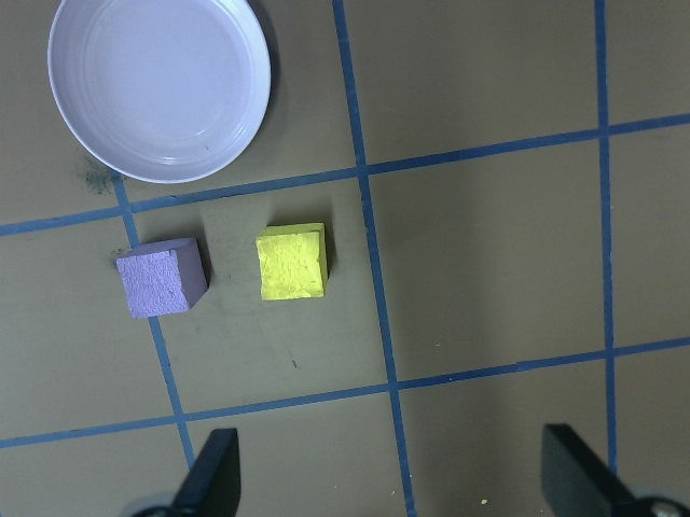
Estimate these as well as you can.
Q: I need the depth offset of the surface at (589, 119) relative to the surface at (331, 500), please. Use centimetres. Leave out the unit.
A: -9.8
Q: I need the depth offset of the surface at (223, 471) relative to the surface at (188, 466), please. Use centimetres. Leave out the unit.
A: -44.3
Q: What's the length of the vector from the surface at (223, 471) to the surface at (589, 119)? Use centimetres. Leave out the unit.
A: 48.5
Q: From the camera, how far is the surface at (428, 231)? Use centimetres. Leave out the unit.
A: 51.1
